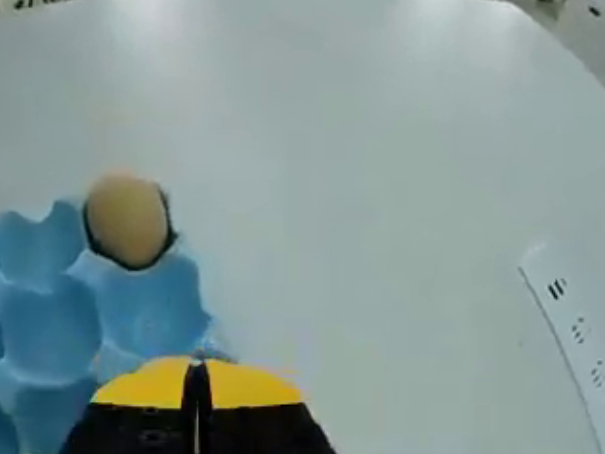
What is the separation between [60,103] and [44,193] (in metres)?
0.095

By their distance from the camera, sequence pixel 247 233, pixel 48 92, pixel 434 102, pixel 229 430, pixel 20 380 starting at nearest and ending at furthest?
pixel 229 430 < pixel 20 380 < pixel 247 233 < pixel 48 92 < pixel 434 102

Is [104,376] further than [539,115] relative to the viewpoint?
No

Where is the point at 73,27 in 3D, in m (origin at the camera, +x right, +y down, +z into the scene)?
(-0.232, -0.210, 0.333)

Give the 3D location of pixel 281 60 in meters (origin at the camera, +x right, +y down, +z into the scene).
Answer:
(-0.015, -0.158, 0.362)

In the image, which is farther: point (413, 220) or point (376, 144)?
point (376, 144)

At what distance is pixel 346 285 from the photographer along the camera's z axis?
0.792ft

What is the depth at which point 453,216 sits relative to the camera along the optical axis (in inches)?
11.70

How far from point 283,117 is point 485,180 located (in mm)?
188

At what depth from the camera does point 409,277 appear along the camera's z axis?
256mm

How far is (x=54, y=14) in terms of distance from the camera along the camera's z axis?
1.124 ft

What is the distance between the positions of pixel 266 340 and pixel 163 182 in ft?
0.400

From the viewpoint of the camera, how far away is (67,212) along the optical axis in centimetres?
18.3

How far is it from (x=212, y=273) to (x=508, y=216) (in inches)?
9.76

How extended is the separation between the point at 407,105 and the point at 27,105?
0.340 m

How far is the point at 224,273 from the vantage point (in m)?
0.225

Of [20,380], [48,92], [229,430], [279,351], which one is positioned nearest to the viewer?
[229,430]

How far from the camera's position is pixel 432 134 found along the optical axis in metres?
0.349

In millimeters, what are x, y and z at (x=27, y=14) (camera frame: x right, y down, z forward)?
(-308, -247, 337)

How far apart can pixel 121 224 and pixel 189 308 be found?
52 millimetres

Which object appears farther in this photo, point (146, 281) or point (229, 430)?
point (146, 281)

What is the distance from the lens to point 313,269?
24.2cm

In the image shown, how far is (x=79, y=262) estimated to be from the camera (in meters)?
0.165
